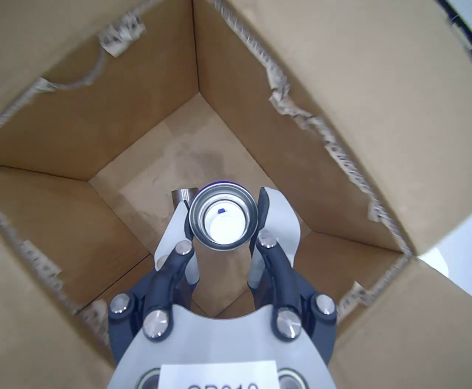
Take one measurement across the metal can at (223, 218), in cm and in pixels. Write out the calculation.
Actual span: about 4.0 cm
Edge pixels: (223, 181), (223, 250)
Span in pixels = 250 - 181 = 69 px
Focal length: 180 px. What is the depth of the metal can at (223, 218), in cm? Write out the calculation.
Distance = focal length * actual span / span in pixels = 180 * 4.0 / 69 = 10.4 cm
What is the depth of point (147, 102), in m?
0.217
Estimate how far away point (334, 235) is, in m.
0.237
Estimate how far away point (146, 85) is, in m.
0.192
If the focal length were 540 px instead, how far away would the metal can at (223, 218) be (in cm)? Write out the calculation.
Distance = focal length * actual span / span in pixels = 540 * 4.0 / 69 = 31.3 cm
